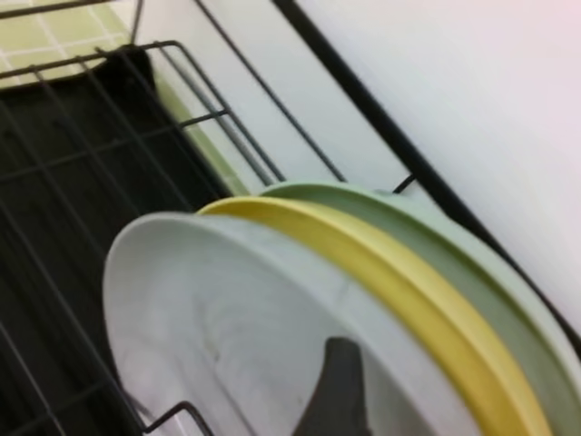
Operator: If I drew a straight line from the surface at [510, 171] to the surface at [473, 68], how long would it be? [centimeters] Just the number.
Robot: 4.5
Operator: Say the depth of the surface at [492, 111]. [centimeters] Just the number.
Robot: 22.6
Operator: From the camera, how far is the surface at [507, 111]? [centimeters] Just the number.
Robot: 22.1
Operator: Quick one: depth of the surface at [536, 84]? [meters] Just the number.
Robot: 0.208
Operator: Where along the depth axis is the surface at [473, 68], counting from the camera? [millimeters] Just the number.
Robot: 225
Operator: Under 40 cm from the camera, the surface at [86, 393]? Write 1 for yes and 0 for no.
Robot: 1
